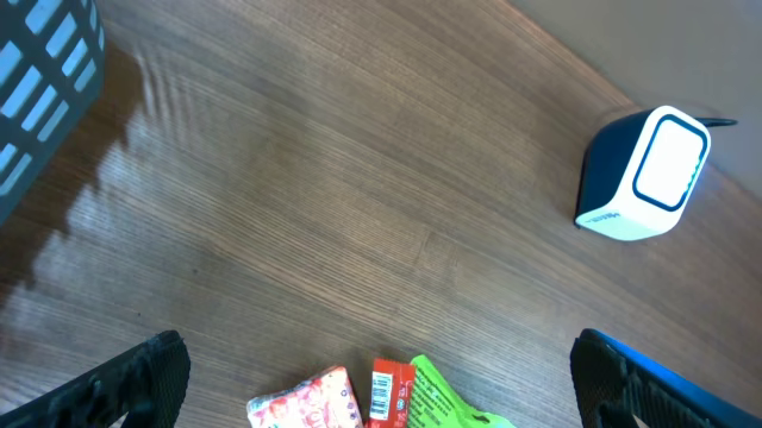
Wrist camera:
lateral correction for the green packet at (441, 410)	right
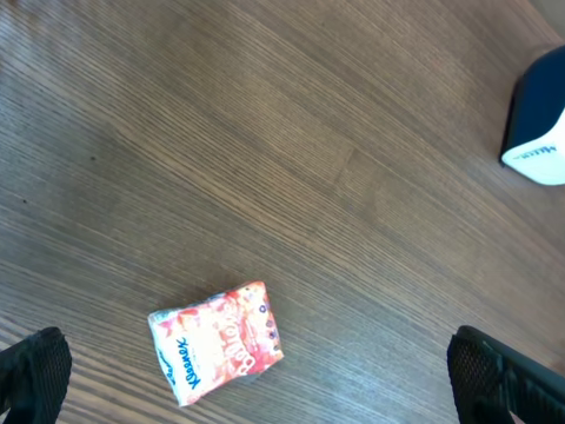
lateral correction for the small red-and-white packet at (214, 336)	left
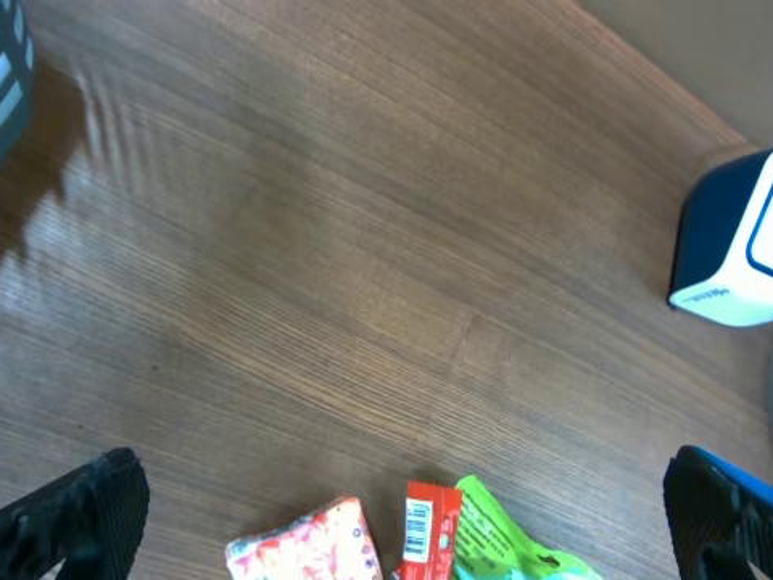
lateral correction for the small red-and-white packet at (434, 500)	right
